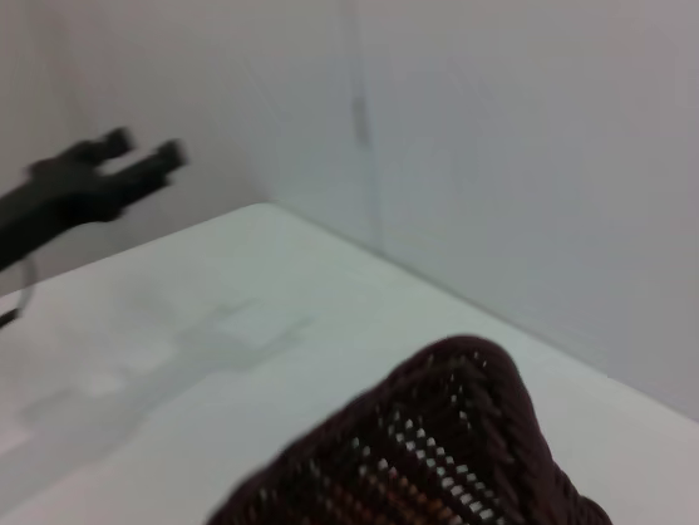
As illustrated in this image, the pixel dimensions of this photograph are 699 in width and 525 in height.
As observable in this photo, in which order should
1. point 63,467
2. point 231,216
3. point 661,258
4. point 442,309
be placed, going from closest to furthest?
point 661,258 → point 63,467 → point 442,309 → point 231,216

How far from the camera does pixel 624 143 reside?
0.469 metres

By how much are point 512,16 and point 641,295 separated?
0.205 metres

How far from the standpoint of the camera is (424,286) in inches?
29.00

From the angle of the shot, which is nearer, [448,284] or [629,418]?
[629,418]

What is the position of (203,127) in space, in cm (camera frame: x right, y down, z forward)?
(-18.6, -17.3, 99.0)

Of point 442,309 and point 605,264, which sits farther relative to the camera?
point 442,309

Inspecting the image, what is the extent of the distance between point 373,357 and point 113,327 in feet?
0.865

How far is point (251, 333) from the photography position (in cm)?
70.8

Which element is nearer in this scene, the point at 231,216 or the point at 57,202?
the point at 57,202

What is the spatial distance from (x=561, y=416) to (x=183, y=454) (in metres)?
0.276

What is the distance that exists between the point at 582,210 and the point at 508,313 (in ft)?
0.495

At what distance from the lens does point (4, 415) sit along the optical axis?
2.088 feet

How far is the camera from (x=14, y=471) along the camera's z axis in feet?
1.890

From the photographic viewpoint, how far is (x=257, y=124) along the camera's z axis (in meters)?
0.873

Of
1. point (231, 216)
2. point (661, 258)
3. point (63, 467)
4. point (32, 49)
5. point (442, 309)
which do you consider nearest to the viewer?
point (661, 258)

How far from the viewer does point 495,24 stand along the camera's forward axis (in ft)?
1.708

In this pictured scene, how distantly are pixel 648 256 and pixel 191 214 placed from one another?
0.795 metres

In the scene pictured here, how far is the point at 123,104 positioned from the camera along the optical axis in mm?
1185

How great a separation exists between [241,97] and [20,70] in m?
0.492

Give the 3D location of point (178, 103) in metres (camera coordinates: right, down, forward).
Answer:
(-0.224, -0.209, 1.019)

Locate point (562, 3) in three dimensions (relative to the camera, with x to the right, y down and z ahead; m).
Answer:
(0.130, -0.158, 0.466)

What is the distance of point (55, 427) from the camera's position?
2.028 ft
